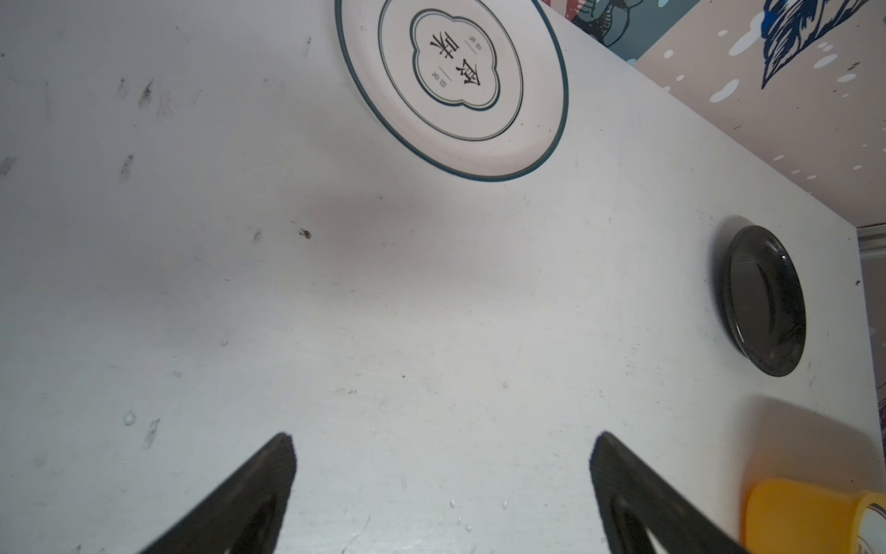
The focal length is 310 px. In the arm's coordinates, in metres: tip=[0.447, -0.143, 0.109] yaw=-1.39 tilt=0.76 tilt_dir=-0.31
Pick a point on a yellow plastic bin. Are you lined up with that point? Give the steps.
Yellow plastic bin: at (804, 518)
Spot straight below the gripper: (370, 396)
Error right in the picture ≈ 0.340 m
Error up in the picture ≈ -0.106 m
Picture right, in the arm's axes = (cos(yaw), sin(yaw)) = (cos(-1.39), sin(-1.39)) = (0.180, -0.984)
Picture up, in the arm's axes = (-sin(yaw), cos(yaw)) = (0.984, 0.180)
Move = error right × picture right + error up × picture up = 0.340 × (0.180, -0.984) + (-0.106) × (0.984, 0.180) = (-0.043, -0.354) m
New position = tip + move = (0.447, -0.143) + (-0.043, -0.354) = (0.404, -0.497) m
Length of the move = √((-0.043)² + (-0.354)²) = 0.357 m
Lined up (within 0.02 m)? 0.357 ≥ 0.02, so no
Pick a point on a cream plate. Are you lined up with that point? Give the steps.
Cream plate: at (457, 68)
Spot straight below the gripper: (370, 396)
Error right in the picture ≈ 0.053 m
Error up in the picture ≈ 0.212 m
Picture right, in the arm's axes = (cos(yaw), sin(yaw)) = (cos(-1.39), sin(-1.39)) = (0.180, -0.984)
Picture up, in the arm's axes = (-sin(yaw), cos(yaw)) = (0.984, 0.180)
Move = error right × picture right + error up × picture up = 0.053 × (0.180, -0.984) + 0.212 × (0.984, 0.180) = (0.218, -0.014) m
New position = tip + move = (0.447, -0.143) + (0.218, -0.014) = (0.665, -0.157) m
Length of the move = √(0.218² + (-0.014)²) = 0.218 m
Lined up (within 0.02 m)? 0.218 ≥ 0.02, so no
